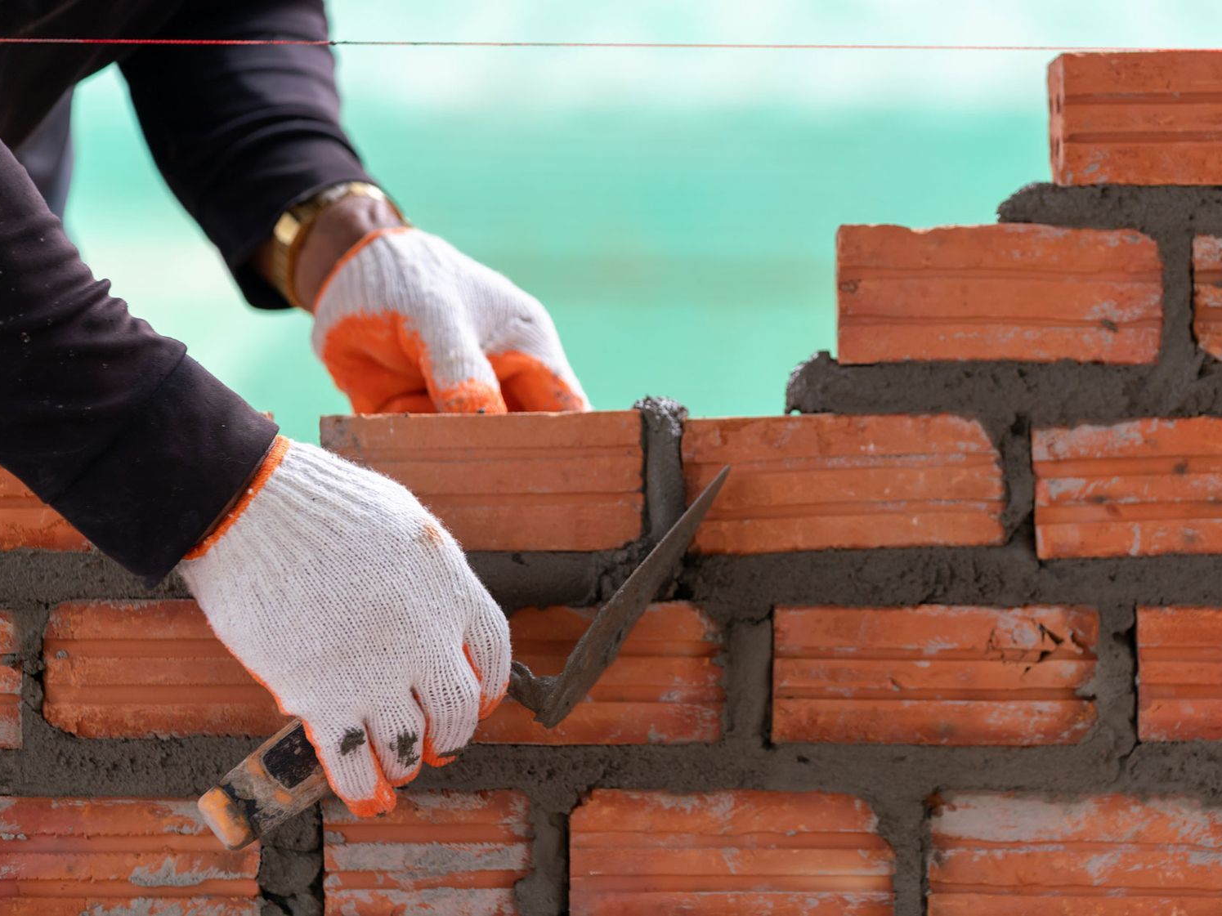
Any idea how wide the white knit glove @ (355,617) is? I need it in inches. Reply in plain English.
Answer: The white knit glove @ (355,617) measures 4.1in across.
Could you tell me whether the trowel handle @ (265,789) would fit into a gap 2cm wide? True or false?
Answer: False
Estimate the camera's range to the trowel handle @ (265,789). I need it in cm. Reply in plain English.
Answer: From where the picture was taken, the trowel handle @ (265,789) is about 96.2cm away.
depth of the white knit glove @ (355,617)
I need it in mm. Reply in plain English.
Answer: In camera coordinates, the white knit glove @ (355,617) has a depth of 974mm.
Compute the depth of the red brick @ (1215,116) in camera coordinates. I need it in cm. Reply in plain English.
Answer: The red brick @ (1215,116) is at a depth of 105.5cm.
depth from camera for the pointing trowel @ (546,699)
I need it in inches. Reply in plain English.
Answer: Seen from the camera, the pointing trowel @ (546,699) lies at a depth of 39.7in.
